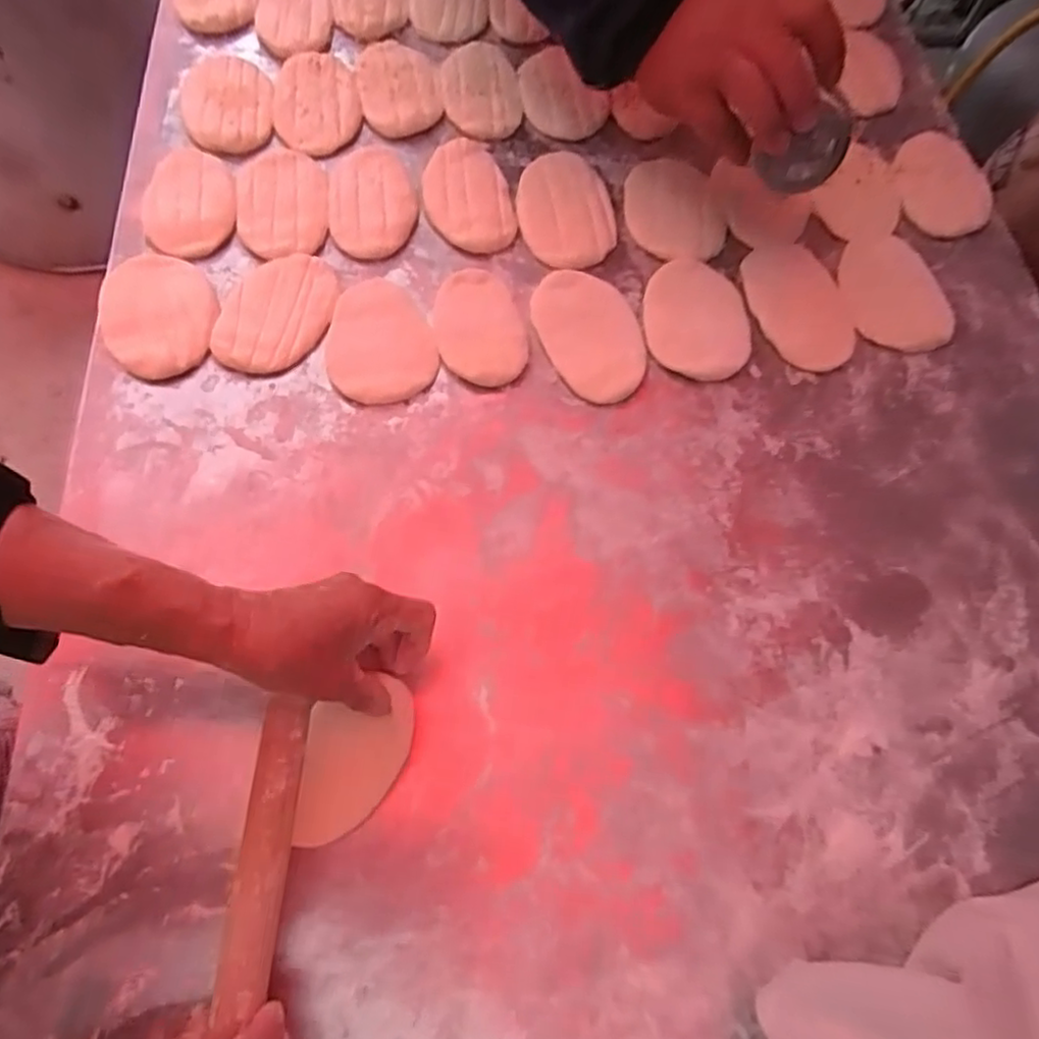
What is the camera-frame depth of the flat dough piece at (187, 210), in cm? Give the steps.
Edge pixels: (187, 146), (187, 260)
Physical span parallel to the image plane: about 10.1 cm
Span in pixels = 260 - 146 = 114 px
Focal length: about 670 px
Depth = focal length * physical span / span in pixels = 670 * 10.1 / 114 = 59.4 cm
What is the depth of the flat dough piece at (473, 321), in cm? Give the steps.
Edge pixels: (481, 268), (481, 389)
Physical span parallel to the image plane: about 9.9 cm
Span in pixels = 389 - 268 = 121 px
Depth = focal length * physical span / span in pixels = 670 * 9.9 / 121 = 54.8 cm
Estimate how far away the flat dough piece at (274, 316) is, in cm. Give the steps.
Edge pixels: (217, 318), (332, 318)
Physical span parallel to the image plane: about 9.4 cm
Span in pixels = 332 - 217 = 115 px
Depth = focal length * physical span / span in pixels = 670 * 9.4 / 115 = 54.8 cm
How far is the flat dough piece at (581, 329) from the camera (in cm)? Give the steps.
Edge pixels: (557, 271), (623, 402)
Physical span parallel to the image plane: about 12.1 cm
Span in pixels = sqrt((623 - 557)^2 + (402 - 271)^2) = 147 px
Depth = focal length * physical span / span in pixels = 670 * 12.1 / 147 = 55.1 cm
